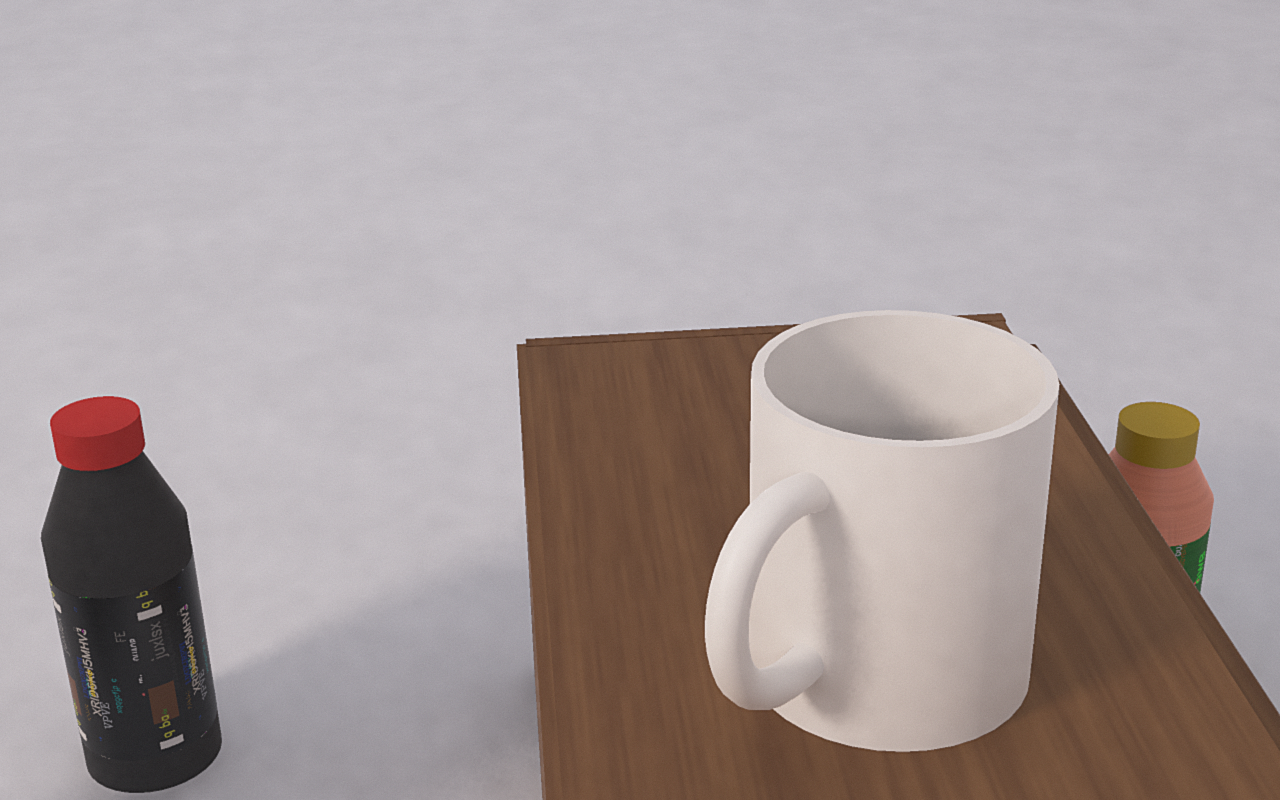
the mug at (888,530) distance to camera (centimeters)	41.7
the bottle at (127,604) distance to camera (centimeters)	62.4
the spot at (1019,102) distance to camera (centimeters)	135.1
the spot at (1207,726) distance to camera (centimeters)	45.3
